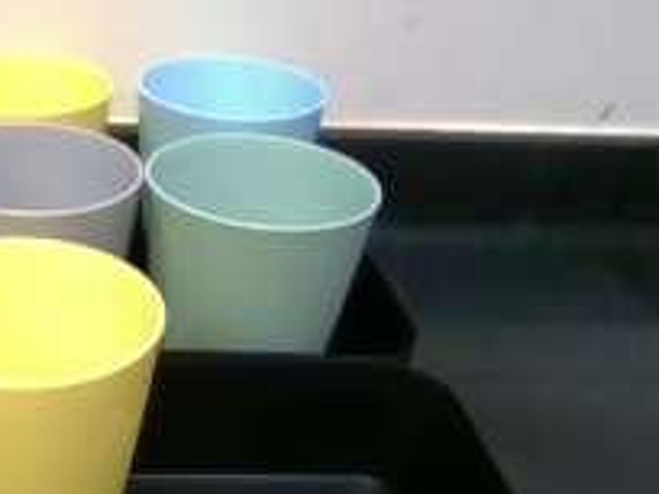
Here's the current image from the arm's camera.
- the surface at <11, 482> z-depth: 23.6 centimeters
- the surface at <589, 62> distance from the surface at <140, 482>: 30.5 centimeters
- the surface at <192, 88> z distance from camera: 43.8 centimeters
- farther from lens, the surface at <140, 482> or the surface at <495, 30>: The surface at <495, 30>
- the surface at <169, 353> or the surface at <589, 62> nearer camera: The surface at <169, 353>
